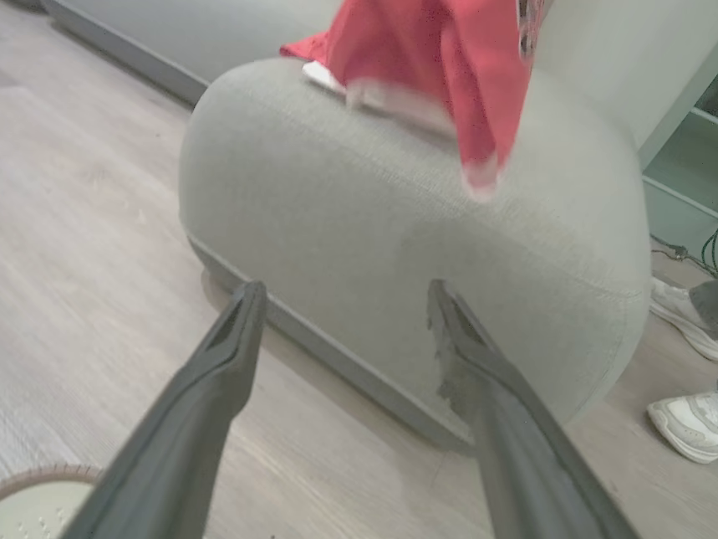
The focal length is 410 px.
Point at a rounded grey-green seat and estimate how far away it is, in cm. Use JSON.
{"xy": [369, 197], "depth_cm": 42.8}
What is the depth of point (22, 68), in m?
1.081
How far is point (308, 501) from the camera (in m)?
0.477
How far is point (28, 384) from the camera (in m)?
0.479
